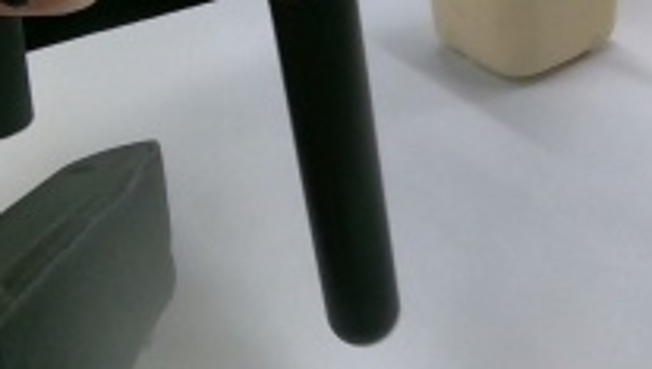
Which one is closer up, the black handle at [335, 171] or the surface at [637, 219]?
the black handle at [335, 171]
How far away from the viewer does the surface at [234, 212] sit? (Unit: centimeters) A rough figure will do. Write numbers in words.
thirty centimetres
Please estimate how far the black handle at [335, 171] lies from the surface at [203, 168]. (Unit: centimeters) A rough figure will do. Write numbers in words.
twenty centimetres
I want to know how far the surface at [234, 212] is from the surface at [190, 335]. (Unit: centimeters) A rough figure will do. Write numbers in words.
six centimetres
Less than 20 centimetres from the camera: is that where the surface at [404, 285] is?
nope
i need the depth for the surface at [203, 168]
(Unit: centimeters) A rough figure will do. Write numbers in words.
thirty-three centimetres
camera distance: the surface at [190, 335] less than the surface at [130, 39]?
yep
